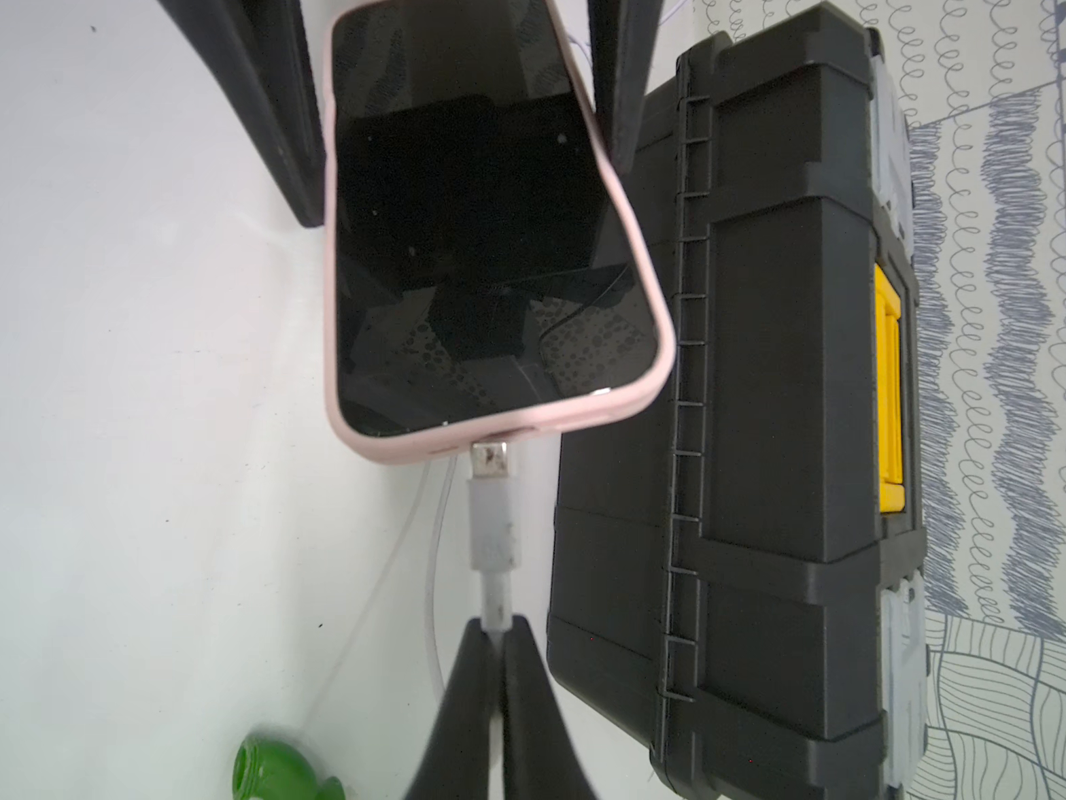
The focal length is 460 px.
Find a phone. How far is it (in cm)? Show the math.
Location: (500, 330)
Opposite edges: (326, 242), (620, 183)
Span in pixels = √((620 − 326)² + (242 − 183)²) = 300 px
Actual span ≈ 7.0 cm
Distance from the camera = focal length × actual span ÷ span in pixels = 460 × 7.0 ÷ 300 = 10.7 cm
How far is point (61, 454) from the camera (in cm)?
16.6
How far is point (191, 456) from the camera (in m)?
0.193
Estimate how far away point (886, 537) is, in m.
0.227
